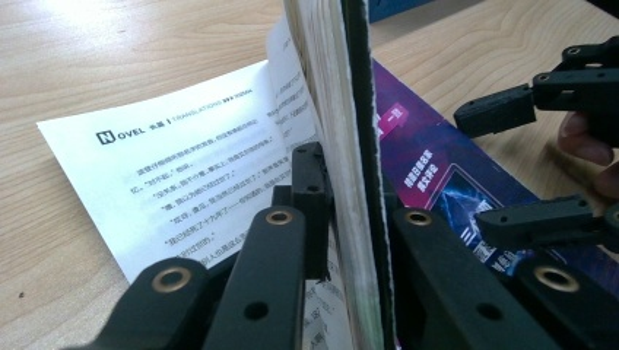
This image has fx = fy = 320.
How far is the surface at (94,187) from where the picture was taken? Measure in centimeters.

About 13 centimeters

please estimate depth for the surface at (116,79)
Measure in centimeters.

About 17 centimeters

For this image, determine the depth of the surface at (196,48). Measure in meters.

About 0.19 meters

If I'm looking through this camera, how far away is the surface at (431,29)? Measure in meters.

About 0.26 meters

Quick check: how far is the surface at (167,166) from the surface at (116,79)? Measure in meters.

About 0.07 meters

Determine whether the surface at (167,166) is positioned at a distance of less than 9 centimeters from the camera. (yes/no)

No

